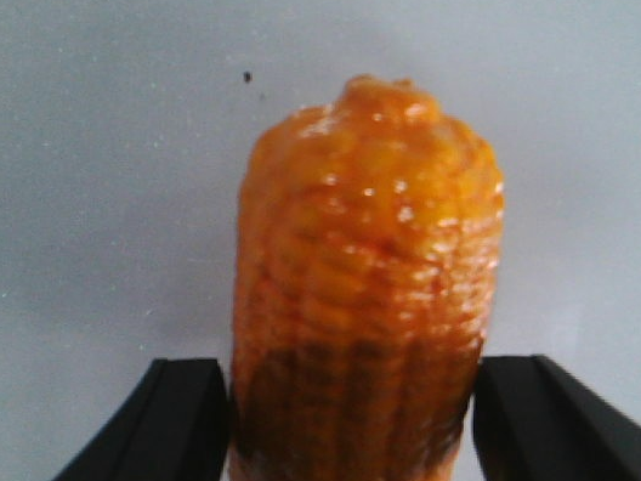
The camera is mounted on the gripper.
Point (425, 411) appears at a camera distance of 10 cm.
From the camera's viewpoint, the closer of point (338, 120) and point (577, 90) is point (338, 120).
The range from the camera to point (202, 26) is 12 cm.
Point (202, 26) and point (425, 411) sit about 9 cm from each other.
